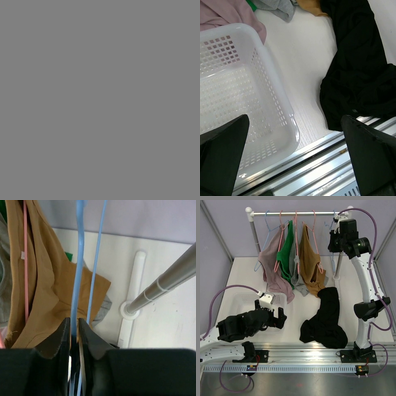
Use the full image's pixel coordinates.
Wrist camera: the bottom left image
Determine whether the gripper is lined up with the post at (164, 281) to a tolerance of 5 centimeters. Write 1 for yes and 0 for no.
0
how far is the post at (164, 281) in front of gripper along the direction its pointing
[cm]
The post at (164, 281) is 4.0 centimeters ahead.
